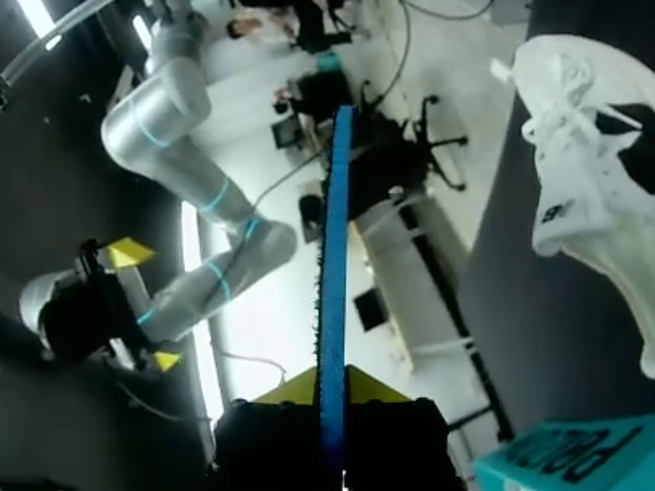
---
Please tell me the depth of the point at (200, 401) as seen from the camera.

Approximately 266cm.

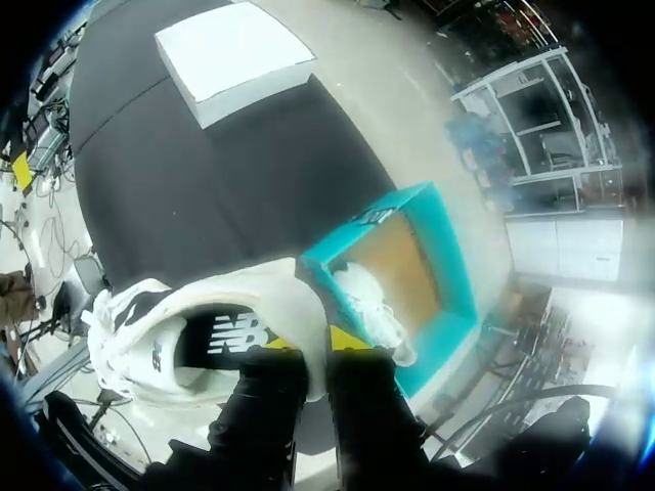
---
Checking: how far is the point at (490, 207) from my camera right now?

Approximately 181cm.

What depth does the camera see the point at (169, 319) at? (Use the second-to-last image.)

Approximately 53cm.

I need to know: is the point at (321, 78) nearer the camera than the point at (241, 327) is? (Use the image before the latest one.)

No.

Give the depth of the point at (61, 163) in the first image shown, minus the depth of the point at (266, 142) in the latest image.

214cm.

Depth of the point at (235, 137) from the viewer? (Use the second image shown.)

Approximately 40cm.

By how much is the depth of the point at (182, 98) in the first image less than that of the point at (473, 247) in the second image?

128cm.

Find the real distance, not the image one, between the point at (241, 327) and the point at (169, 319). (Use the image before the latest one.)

Approximately 298cm.

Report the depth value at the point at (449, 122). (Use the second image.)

Approximately 157cm.

